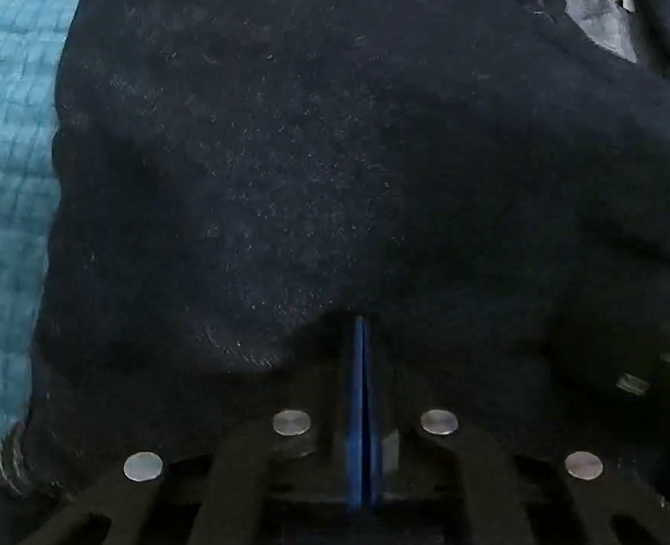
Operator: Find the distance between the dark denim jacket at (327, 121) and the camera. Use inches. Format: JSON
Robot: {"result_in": 5.1}
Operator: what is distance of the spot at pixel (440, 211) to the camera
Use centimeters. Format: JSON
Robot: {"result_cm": 13.1}
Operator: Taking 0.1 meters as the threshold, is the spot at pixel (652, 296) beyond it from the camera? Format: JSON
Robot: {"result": true}
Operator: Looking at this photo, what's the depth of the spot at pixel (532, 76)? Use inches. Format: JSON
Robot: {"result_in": 5.7}
